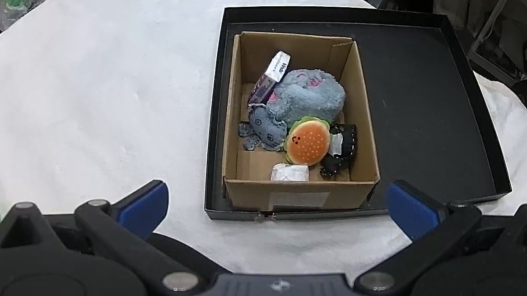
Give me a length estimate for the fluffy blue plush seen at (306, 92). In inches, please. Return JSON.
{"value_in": 3.7}
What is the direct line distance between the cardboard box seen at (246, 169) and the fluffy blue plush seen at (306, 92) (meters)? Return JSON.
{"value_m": 0.118}
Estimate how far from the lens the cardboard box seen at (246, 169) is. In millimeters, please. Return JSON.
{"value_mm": 400}
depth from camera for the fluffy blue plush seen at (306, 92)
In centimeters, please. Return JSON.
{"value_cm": 39.4}
